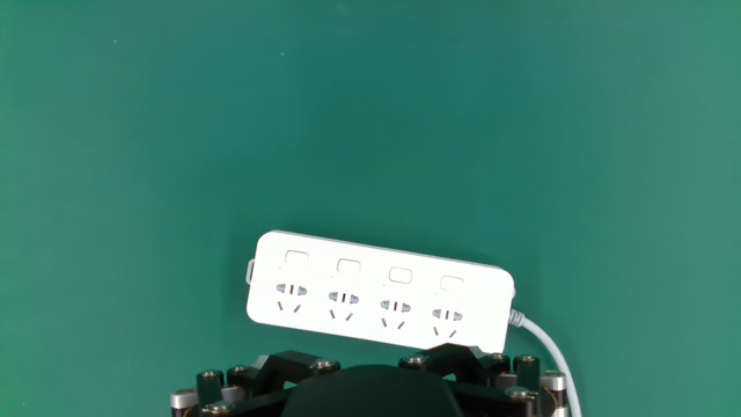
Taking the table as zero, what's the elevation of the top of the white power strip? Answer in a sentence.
It reaches 2.8 centimeters.

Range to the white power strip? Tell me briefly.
Depth: 41.8 centimeters.

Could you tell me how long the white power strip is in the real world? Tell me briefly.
20.9 centimeters.

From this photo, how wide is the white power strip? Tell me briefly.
Around 7.4 centimeters across.

